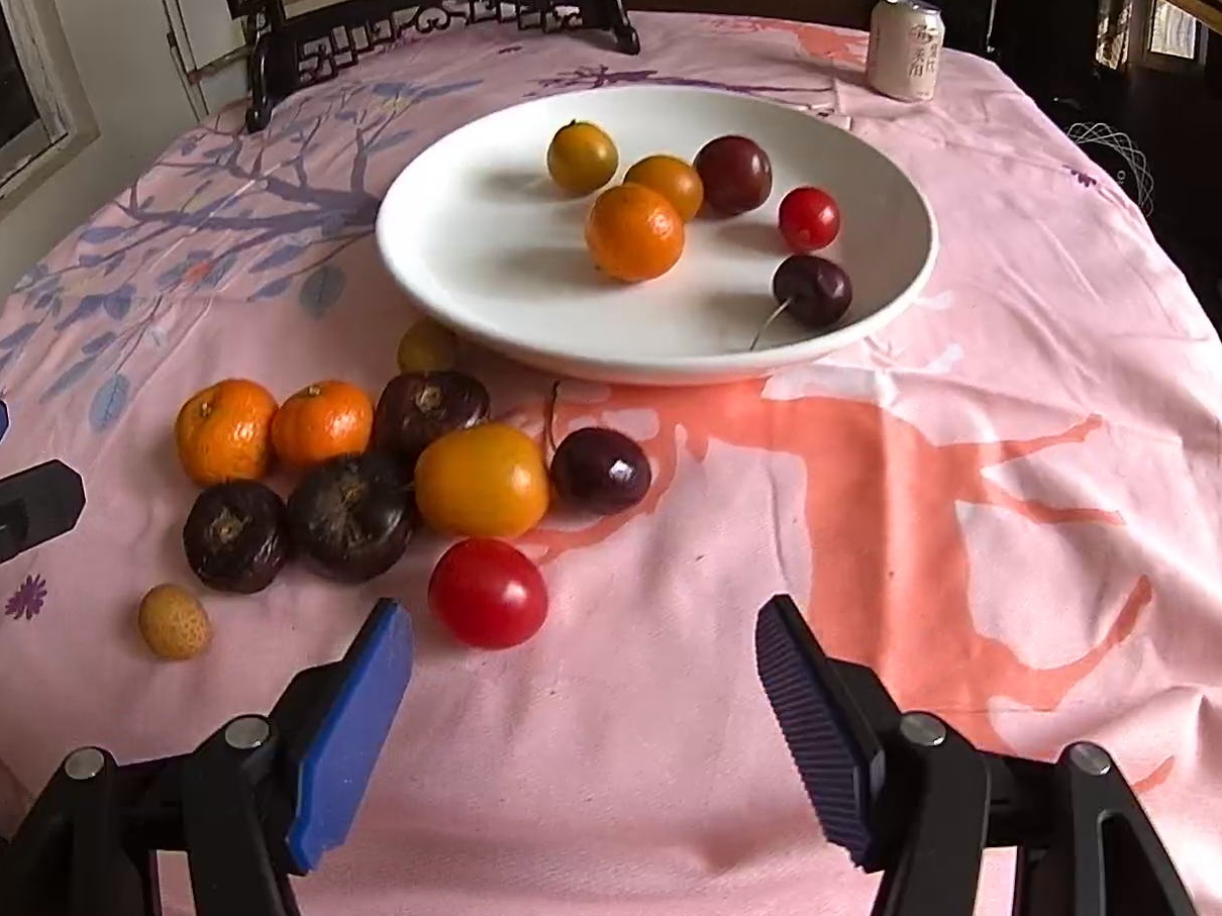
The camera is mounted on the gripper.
Width-wise, the red cherry tomato @ (487,593) comes in at 3.1 cm.
The estimated depth of the drink can from the camera is 36.7 cm.
Of the white oval plate and the red cherry tomato @ (487,593), the shallower in depth is the red cherry tomato.
In the real scene, the red cherry tomato @ (487,593) and the white oval plate @ (482,237) are separated by 19.2 cm, point to point.
